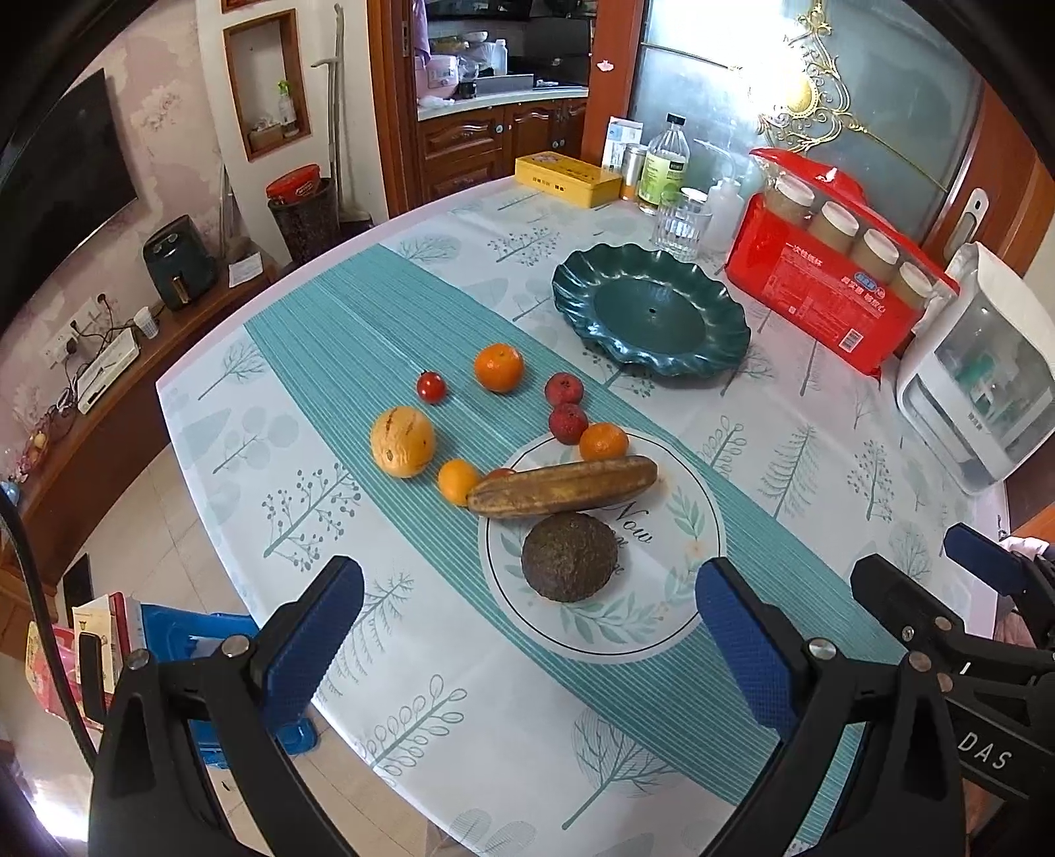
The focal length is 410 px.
Would a right-to-left scan of this photo reach the dark avocado at pixel (569, 558) before the yellow round fruit at pixel (401, 440)?
A) yes
B) no
Answer:
A)
Measuring how far the brown banana at pixel (564, 486) is from the yellow round fruit at pixel (401, 440), with the tape's end hooked on the yellow round fruit at pixel (401, 440), which way does the tape run across the photo: right or left?
A) right
B) left
Answer:
A)
